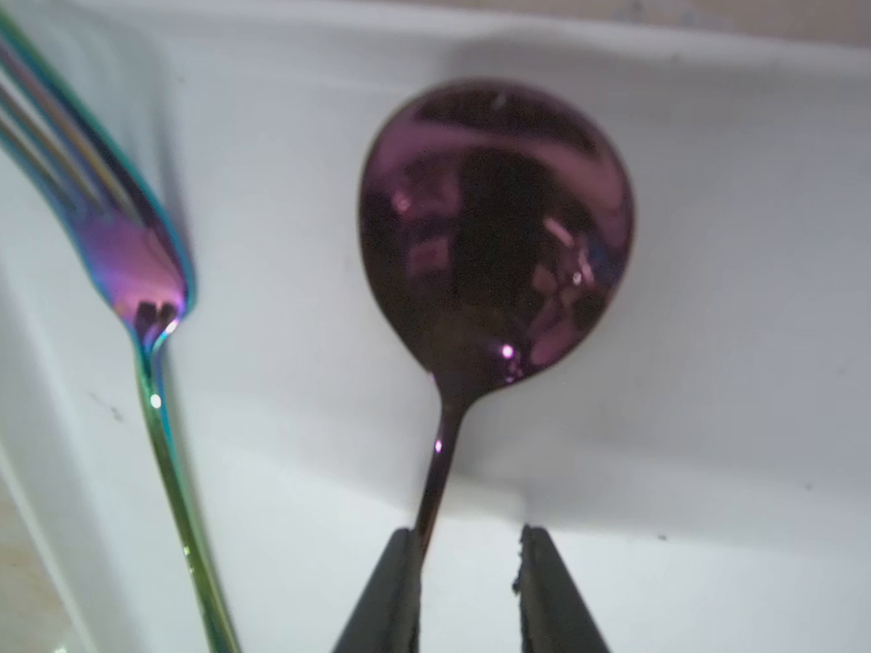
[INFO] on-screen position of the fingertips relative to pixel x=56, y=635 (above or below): above
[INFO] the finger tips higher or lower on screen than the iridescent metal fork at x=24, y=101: lower
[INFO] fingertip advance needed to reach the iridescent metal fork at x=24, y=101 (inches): 0.4
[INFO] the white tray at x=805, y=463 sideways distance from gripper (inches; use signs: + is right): +2.5
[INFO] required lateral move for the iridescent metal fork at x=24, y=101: left
